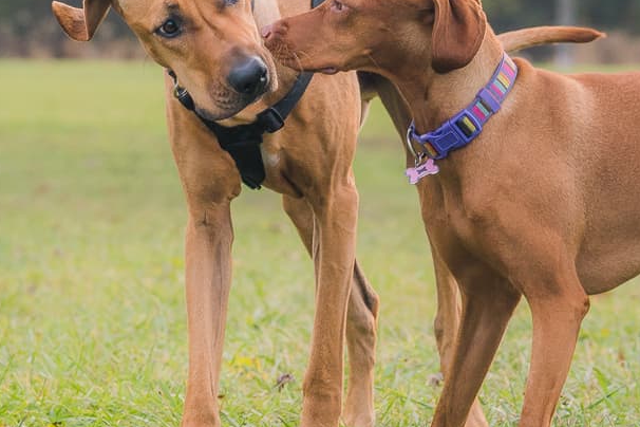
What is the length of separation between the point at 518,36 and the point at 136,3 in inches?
52.2

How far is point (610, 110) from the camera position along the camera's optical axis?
145 inches

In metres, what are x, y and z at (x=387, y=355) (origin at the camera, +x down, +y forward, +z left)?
(0.63, 5.71, -0.30)

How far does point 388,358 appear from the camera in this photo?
564 centimetres

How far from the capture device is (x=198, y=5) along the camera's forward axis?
385cm

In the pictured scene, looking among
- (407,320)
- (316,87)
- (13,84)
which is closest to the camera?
(316,87)

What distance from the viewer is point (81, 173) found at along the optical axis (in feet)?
44.3

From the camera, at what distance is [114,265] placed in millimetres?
7891

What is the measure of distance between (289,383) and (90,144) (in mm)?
11724

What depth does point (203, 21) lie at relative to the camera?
3857mm

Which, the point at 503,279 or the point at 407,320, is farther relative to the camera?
the point at 407,320

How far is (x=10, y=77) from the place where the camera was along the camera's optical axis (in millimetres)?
27671

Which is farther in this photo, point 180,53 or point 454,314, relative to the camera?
point 454,314

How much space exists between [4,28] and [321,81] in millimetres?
36235

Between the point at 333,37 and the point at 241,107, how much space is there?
44 centimetres

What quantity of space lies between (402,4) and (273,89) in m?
0.58

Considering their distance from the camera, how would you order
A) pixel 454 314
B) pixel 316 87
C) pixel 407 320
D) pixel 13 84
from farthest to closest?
pixel 13 84 → pixel 407 320 → pixel 454 314 → pixel 316 87

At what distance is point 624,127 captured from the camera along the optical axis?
367 cm

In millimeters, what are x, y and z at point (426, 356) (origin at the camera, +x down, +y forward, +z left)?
(631, 5720, -467)

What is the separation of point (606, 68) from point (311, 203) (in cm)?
2480

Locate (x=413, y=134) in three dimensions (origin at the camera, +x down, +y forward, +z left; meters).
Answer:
(-0.22, 3.61, -0.26)

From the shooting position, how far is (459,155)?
351 cm

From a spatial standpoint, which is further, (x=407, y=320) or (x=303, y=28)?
(x=407, y=320)
